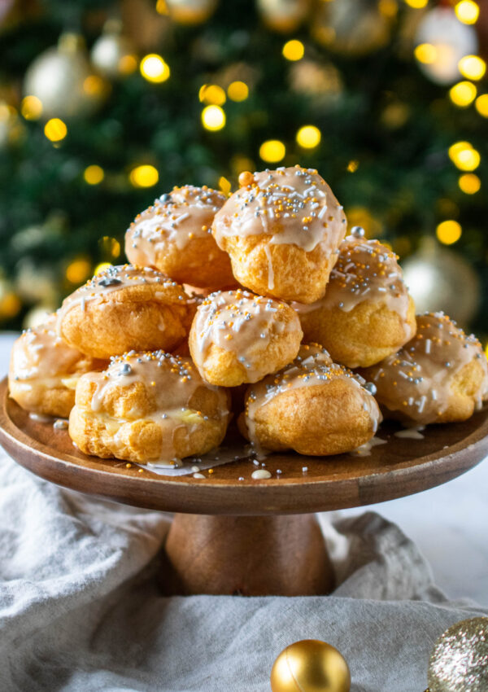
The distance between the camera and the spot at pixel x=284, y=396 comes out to 49.6 centimetres.
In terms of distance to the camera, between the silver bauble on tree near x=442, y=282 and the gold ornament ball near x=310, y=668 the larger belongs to the silver bauble on tree.
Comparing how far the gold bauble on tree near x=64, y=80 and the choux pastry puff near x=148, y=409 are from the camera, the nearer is the choux pastry puff.
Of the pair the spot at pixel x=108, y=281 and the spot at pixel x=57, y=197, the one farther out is the spot at pixel x=57, y=197.
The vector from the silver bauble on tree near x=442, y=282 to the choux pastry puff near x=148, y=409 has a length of 50.9 centimetres.
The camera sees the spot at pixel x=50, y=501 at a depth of 58.4 centimetres.
